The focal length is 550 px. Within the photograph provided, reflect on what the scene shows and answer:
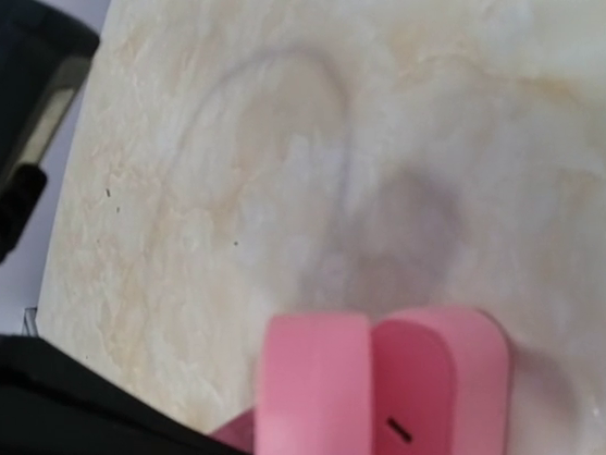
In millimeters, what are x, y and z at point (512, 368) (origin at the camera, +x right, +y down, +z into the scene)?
(53, 35, 132)

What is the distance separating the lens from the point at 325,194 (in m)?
0.195

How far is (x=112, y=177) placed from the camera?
1.242ft

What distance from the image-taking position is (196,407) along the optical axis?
25.5 cm

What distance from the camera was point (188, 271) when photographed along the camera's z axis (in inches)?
10.73

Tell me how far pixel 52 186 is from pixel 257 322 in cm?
38.3

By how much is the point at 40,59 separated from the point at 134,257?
0.265 meters

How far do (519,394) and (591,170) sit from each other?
0.188ft

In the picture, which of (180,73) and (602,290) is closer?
(602,290)

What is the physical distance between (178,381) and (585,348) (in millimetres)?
206

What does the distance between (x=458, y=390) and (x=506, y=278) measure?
38 mm

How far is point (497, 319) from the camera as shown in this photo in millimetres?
137

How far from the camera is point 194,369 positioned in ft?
0.852

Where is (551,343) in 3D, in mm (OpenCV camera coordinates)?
(59, 28, 125)

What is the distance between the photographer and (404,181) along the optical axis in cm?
16.7

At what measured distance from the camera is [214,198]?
0.257m

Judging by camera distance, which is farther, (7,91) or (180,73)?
(180,73)

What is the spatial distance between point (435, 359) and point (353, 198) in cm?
8.0

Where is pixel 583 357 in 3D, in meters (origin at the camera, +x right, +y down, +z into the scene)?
(0.064, 0.030, 0.118)

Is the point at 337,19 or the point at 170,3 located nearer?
the point at 337,19

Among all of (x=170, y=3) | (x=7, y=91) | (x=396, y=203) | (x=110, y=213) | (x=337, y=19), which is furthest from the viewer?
(x=110, y=213)

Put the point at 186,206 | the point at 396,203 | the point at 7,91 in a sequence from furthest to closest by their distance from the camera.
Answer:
1. the point at 186,206
2. the point at 396,203
3. the point at 7,91

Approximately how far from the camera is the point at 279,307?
21.1 centimetres
